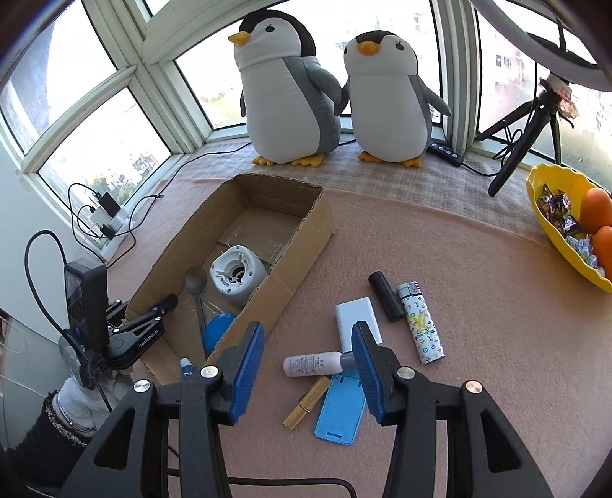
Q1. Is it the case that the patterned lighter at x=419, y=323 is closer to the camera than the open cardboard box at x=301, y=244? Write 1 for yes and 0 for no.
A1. 1

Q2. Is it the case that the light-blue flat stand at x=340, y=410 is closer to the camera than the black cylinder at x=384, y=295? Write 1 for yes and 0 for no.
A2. 1

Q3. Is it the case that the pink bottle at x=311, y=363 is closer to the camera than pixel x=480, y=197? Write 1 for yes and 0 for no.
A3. 1

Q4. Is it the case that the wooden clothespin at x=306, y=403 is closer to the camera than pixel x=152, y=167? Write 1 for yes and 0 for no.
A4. 1

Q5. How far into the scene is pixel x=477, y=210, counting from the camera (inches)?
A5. Approx. 9.8 inches

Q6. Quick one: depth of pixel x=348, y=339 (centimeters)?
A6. Approx. 19.4 centimeters

